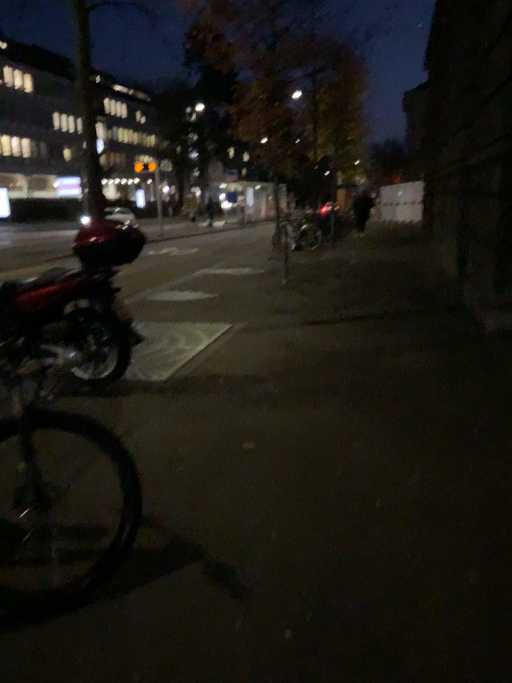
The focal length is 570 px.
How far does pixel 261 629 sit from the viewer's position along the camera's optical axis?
181 cm

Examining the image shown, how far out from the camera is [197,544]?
7.44 feet

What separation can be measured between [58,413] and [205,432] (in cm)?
125

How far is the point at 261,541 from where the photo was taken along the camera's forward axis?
228 cm

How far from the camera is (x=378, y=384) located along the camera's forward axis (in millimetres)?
4113

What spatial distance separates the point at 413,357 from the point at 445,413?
127 centimetres

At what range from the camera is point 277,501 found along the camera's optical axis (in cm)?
257

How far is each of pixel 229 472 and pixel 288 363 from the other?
1.96 metres

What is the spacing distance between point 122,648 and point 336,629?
26.2 inches

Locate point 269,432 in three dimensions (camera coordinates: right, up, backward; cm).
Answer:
(8, -58, -335)

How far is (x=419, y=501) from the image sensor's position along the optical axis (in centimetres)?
252

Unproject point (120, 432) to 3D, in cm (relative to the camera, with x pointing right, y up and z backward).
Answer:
(-82, -59, -346)

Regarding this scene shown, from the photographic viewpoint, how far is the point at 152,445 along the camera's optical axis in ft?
10.6

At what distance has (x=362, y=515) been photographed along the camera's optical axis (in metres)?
2.44

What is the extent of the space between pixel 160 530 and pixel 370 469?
1085 millimetres

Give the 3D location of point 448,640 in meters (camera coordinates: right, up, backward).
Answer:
(0.59, -0.94, -1.76)

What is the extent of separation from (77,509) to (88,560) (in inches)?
20.6

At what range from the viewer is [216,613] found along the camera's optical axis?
1883 mm
